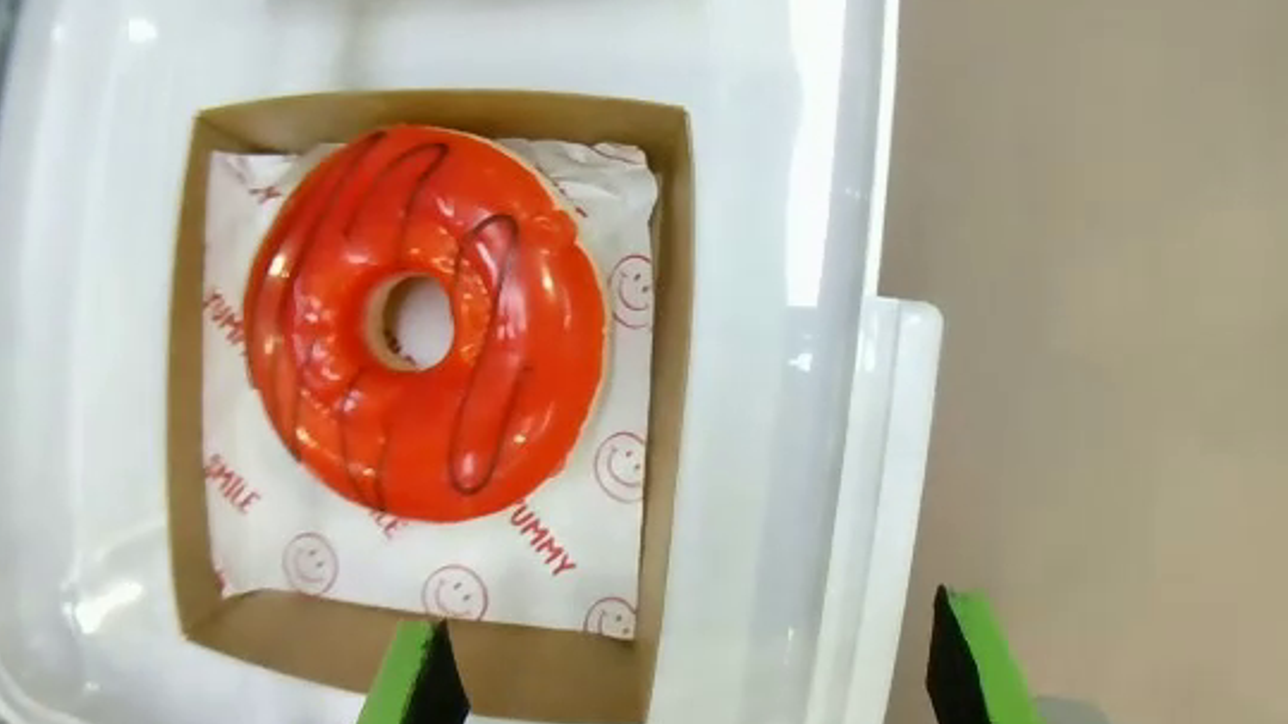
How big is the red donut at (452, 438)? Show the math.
True span ≈ 8.9 cm
Edges: (342, 495), (512, 155)
Span in the image = sqrt((512 - 342)^2 + (495 - 155)^2) = 380 px
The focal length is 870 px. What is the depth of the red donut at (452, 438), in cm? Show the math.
Distance from the camera = focal length * true span / span in the image = 870 * 8.9 / 380 = 20.4 cm
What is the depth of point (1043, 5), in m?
0.202
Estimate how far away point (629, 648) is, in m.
0.217
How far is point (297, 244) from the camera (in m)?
0.192
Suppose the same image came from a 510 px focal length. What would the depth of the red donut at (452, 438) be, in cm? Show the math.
Distance from the camera = focal length * true span / span in the image = 510 * 8.9 / 380 = 11.9 cm
